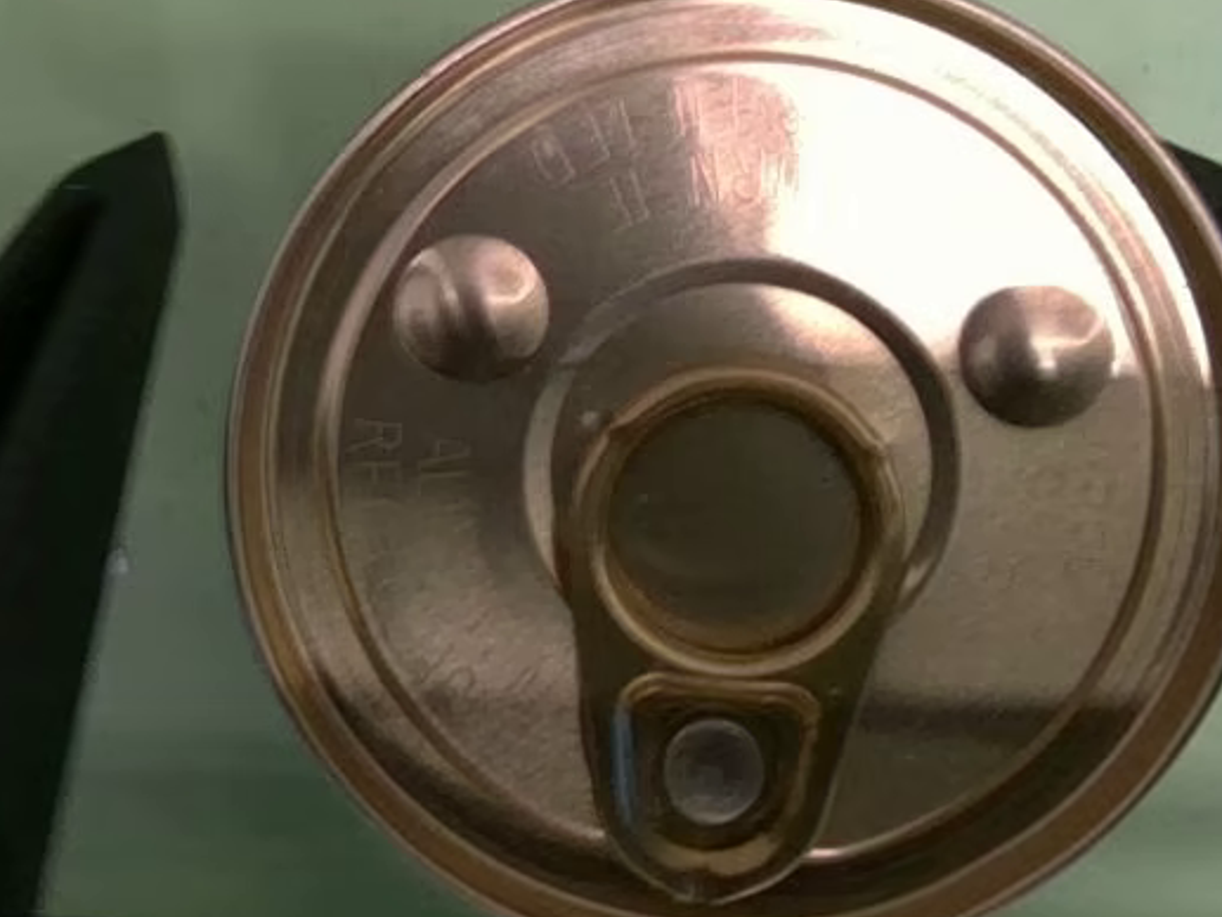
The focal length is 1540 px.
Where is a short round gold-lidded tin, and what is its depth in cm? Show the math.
Location: (752, 381)
Edges: (385, 827), (1114, 99)
Apparent size = sqrt((1114 - 385)^2 + (827 - 99)^2) = 1030 px
Actual size ≈ 6.6 cm
Distance from the camera = focal length * actual size / apparent size = 1540 * 6.6 / 1030 = 9.9 cm
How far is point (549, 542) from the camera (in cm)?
9.9
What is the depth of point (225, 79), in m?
0.13
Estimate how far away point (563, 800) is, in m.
0.10
